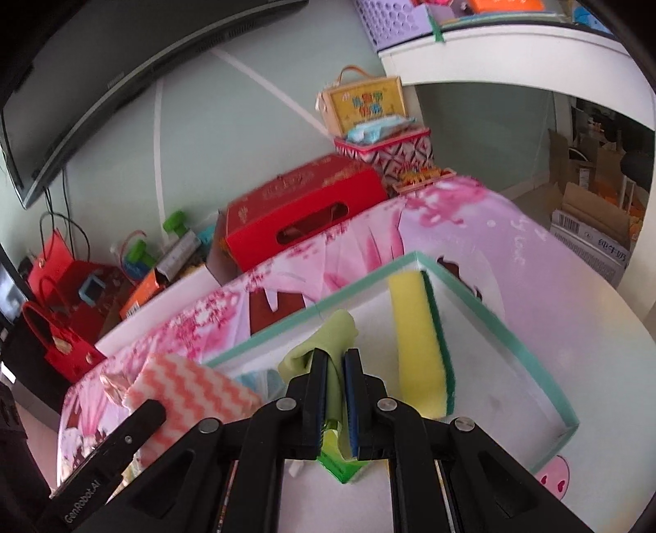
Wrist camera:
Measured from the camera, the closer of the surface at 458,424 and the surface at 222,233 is the surface at 458,424.
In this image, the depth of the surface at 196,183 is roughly 58.2 centimetres.
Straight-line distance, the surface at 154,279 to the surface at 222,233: 21.4 centimetres.
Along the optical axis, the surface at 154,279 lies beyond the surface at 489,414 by 25.9 centimetres.
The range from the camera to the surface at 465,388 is 16.9 centimetres.
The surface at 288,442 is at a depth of 6.5 centimetres.
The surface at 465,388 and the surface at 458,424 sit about 12.9 centimetres from each other.
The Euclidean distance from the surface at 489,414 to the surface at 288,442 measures 16.1 centimetres.
